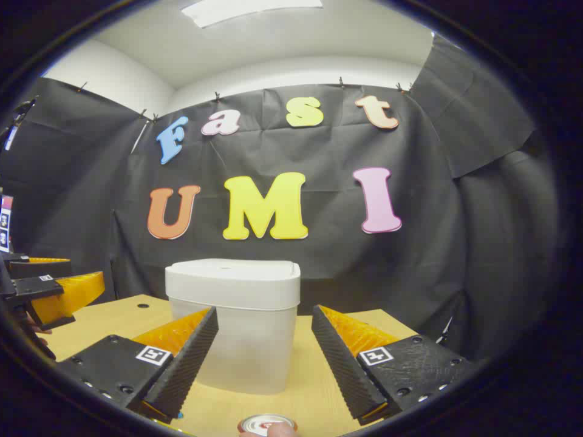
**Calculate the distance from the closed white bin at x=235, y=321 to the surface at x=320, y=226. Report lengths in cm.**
57.0cm

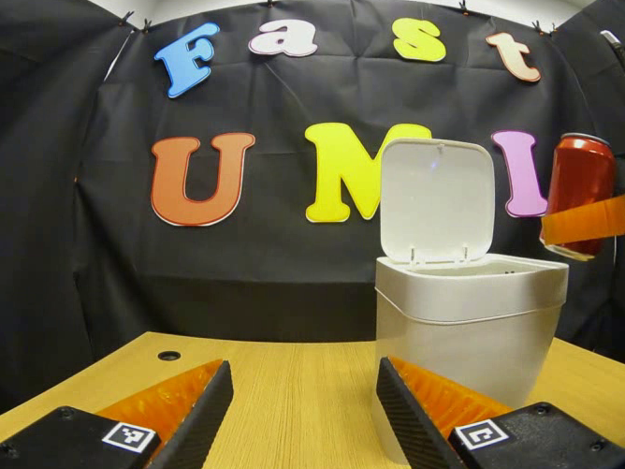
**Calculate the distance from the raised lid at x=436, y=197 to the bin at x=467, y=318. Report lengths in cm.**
22.6cm

